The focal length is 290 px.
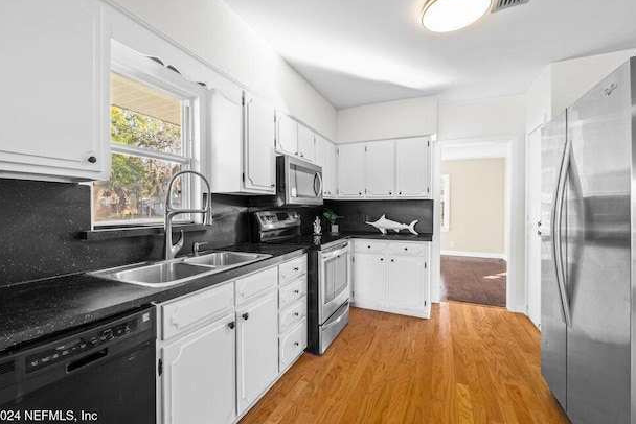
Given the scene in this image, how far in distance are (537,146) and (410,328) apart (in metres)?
2.37

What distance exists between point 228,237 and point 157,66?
4.11ft

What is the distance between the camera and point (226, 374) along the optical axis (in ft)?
4.81

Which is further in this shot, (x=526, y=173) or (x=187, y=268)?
(x=526, y=173)

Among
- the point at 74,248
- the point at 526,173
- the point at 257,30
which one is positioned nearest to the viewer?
the point at 74,248

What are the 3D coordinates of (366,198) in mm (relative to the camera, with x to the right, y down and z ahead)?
(636, -171, 3803)

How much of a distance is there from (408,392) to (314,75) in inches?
114

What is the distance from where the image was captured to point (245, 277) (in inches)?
63.2

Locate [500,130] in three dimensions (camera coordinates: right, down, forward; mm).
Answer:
(2238, -1007, 3575)

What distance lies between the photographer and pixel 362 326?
9.95 feet

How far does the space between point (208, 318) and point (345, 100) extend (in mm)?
3121

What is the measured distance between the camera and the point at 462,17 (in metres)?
1.91

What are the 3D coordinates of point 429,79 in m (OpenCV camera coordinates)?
(1.18, -1.41, 3.10)

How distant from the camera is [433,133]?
3.51m

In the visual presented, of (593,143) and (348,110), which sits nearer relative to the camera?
(593,143)

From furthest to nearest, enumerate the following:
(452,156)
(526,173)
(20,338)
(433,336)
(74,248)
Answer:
(452,156) → (526,173) → (433,336) → (74,248) → (20,338)

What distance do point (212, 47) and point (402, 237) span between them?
262cm

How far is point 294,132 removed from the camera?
9.37 ft

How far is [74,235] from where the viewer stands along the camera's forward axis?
1.34 metres

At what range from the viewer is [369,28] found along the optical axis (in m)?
2.20

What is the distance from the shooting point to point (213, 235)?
2.17 meters

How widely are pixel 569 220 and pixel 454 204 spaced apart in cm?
592

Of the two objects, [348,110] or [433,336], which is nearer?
[433,336]
